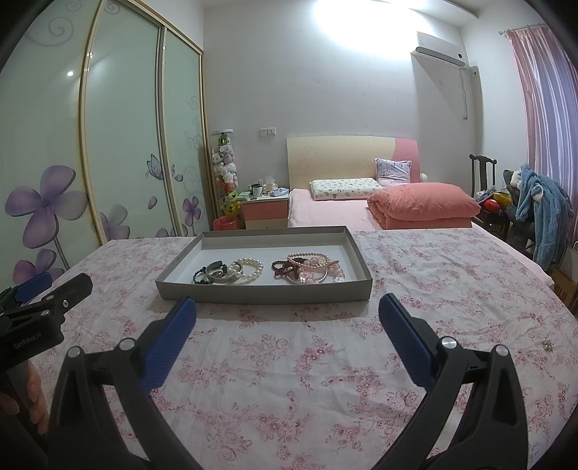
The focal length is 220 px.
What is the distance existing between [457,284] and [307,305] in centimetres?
24.9

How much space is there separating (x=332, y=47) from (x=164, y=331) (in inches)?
106.91

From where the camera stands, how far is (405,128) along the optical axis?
6.636ft

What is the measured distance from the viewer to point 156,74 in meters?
1.132

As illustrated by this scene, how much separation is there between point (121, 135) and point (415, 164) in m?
2.673

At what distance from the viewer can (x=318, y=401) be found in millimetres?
159

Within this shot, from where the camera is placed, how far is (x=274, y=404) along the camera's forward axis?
159 mm

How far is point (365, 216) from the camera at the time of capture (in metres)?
1.488

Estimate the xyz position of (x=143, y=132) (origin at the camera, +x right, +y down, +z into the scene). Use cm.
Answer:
(-98.7, -70.3, 116.0)

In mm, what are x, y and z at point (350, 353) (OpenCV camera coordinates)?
(67, 126, 208)

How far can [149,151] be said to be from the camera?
4.107ft

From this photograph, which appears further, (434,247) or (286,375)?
(434,247)

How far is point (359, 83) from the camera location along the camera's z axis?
1.883m

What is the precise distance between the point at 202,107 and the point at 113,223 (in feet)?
5.469

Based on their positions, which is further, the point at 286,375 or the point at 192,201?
the point at 192,201

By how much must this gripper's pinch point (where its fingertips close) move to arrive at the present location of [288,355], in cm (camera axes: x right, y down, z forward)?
(-0.1, 9.2, 8.5)

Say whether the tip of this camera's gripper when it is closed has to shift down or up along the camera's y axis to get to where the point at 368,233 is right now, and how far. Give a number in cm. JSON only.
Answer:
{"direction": "up", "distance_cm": 4.2}

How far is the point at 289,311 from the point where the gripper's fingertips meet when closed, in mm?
164

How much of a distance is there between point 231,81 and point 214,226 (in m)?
1.591

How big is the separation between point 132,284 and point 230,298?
23.1 cm

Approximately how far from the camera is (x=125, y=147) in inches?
39.64

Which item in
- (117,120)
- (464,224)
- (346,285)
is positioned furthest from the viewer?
(464,224)

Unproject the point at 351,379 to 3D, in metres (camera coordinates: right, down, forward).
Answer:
(0.062, 0.139, 0.177)

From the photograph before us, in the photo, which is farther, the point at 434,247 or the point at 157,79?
the point at 157,79

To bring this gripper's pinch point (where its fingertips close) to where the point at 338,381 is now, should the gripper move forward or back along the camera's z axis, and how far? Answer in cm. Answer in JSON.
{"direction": "forward", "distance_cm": 4.8}

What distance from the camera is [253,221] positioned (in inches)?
84.99

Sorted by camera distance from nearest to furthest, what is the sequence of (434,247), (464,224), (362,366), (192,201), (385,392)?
1. (385,392)
2. (362,366)
3. (434,247)
4. (464,224)
5. (192,201)
